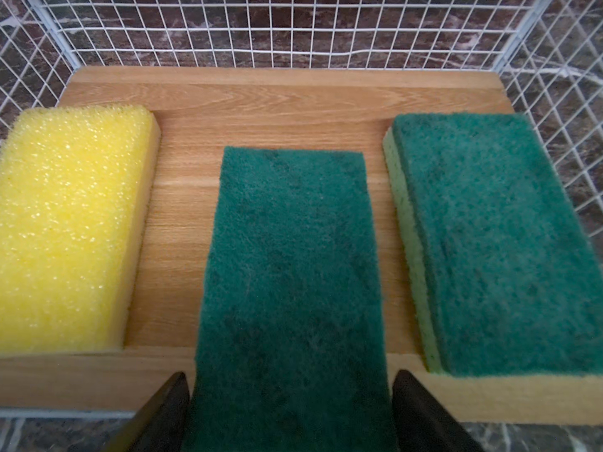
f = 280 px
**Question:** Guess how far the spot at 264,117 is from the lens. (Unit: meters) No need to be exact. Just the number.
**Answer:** 0.17

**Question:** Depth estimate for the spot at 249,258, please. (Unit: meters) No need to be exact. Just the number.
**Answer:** 0.11

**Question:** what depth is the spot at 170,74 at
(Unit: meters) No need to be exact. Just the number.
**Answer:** 0.19

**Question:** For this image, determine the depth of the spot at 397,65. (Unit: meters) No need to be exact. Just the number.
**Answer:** 0.20

